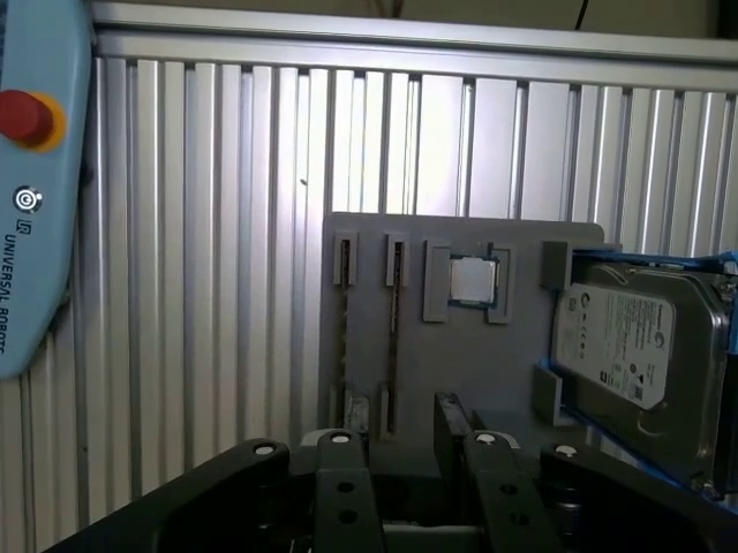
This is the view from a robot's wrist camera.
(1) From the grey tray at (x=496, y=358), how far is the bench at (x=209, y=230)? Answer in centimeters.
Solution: Approx. 23.1 centimeters
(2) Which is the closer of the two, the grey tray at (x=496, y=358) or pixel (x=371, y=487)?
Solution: Pixel (x=371, y=487)
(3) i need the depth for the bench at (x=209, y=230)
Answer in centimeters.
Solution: Approx. 33.0 centimeters
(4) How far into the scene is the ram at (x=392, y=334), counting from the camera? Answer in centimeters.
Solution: Approx. 33.0 centimeters
